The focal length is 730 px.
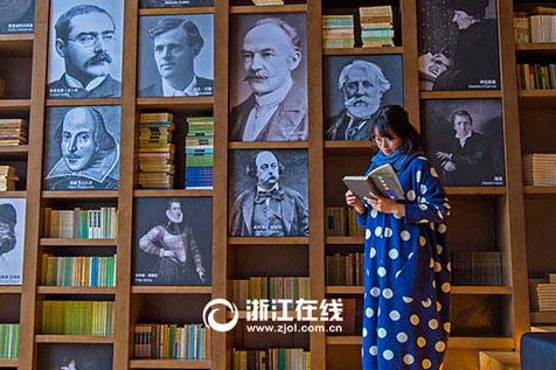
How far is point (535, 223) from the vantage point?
14.1 feet

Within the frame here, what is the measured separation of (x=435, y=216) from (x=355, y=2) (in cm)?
197

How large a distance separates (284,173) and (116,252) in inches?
43.0

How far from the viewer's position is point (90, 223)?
4180 mm

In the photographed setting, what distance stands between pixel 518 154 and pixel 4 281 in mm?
2935

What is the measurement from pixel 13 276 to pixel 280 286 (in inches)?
59.4

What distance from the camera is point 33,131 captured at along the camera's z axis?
4.18 metres

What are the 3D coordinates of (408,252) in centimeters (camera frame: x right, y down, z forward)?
(53, 27, 301)

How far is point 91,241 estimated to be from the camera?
4.13 m

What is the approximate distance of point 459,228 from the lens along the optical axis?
4.29 metres

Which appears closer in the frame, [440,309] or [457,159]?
[440,309]

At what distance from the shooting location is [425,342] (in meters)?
2.99

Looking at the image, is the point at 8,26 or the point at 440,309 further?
the point at 8,26

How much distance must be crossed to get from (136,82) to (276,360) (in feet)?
5.76

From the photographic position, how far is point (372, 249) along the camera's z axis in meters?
3.12

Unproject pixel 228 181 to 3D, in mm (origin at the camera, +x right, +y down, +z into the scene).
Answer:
(-279, -21, 4113)

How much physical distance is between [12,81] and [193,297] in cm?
181

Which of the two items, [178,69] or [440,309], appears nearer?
[440,309]

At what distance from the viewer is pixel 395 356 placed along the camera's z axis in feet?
9.76

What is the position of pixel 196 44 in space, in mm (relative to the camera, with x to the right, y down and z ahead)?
(-471, -813, 4207)

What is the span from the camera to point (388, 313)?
3017mm
